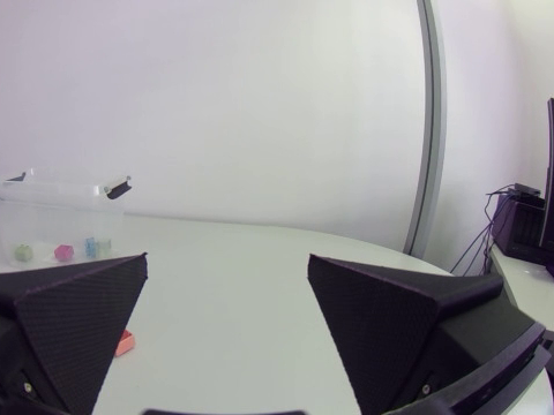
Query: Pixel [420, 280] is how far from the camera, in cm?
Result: Estimated at 5.9 cm.
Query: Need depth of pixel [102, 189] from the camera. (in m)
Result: Looks like 0.317 m.
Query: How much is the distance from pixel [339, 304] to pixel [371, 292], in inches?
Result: That's roughly 0.7 in.
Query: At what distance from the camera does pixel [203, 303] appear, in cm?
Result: 38.2 cm or so.
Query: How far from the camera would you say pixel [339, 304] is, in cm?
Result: I'd estimate 8.3 cm.
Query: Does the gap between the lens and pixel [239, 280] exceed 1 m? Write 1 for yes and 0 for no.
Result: 0
